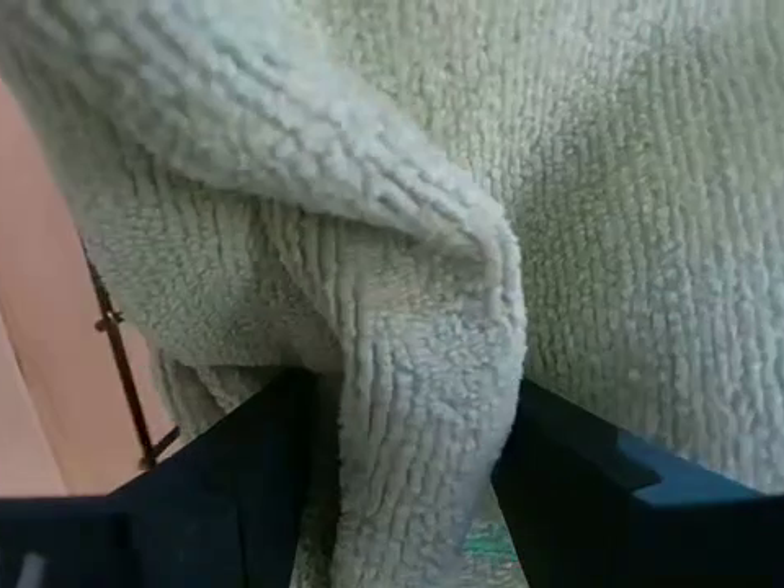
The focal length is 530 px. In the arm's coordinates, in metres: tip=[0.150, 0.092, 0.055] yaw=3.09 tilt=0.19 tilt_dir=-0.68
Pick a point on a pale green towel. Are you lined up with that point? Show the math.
Pale green towel: pixel (427, 392)
Going straight down, the gripper lands at: (397, 386)
Offset right in the picture ≈ 0.005 m
Offset up in the picture ≈ 0.012 m
Picture right, in the arm's axes = (cos(yaw), sin(yaw)) = (cos(3.09), sin(3.09)) = (-0.999, 0.052)
Picture up, in the arm's axes = (-sin(yaw), cos(yaw)) = (-0.052, -0.999)
Move = offset right * picture right + offset up * picture up = 0.005 * (-0.999, 0.052) + 0.012 * (-0.052, -0.999) = (-0.006, -0.012) m
Goal = tip + move = (0.150, 0.092) + (-0.006, -0.012) = (0.144, 0.080) m
Distance to move = sqrt((-0.006)^2 + (-0.012)^2) = 0.013 m
Lined up (within 0.02 m)? 0.013 < 0.02, so yes
